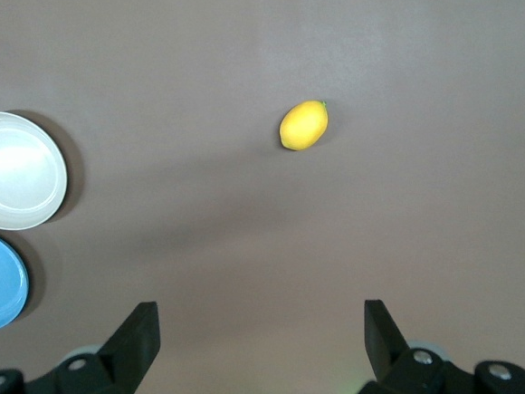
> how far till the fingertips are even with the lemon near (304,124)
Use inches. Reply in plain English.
The gripper's remaining advance to be level with the lemon near (304,124) is 14.9 inches.
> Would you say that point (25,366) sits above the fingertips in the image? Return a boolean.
False.
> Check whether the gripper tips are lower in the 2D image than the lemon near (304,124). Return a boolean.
True.
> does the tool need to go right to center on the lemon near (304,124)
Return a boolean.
true
